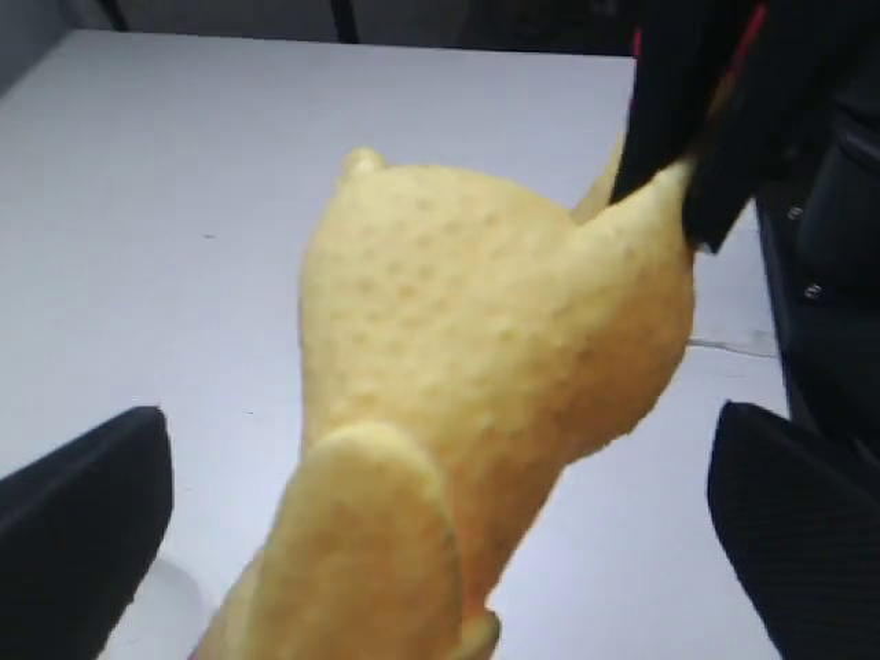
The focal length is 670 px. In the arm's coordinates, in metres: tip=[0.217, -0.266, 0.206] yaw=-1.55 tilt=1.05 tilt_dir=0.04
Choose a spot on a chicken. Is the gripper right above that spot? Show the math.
Chicken: pixel (481, 345)
Where the gripper would land: (446, 479)
Error right in the image: about 0.006 m
Error up in the image: about 0.009 m
Image right, in the arm's axes = (cos(yaw), sin(yaw)) = (cos(-1.55), sin(-1.55)) = (0.021, -1.000)
Image up, in the arm's axes = (-sin(yaw), cos(yaw)) = (1.000, 0.021)
Move = error right * image right + error up * image up = 0.006 * (0.021, -1.000) + 0.009 * (1.000, 0.021) = (0.009, -0.006) m
Goal = tip + move = (0.217, -0.266) + (0.009, -0.006) = (0.226, -0.272) m
Distance to move = sqrt(0.009^2 + (-0.006)^2) = 0.011 m
Lined up (within 0.02 m)? 0.011 < 0.02, so yes
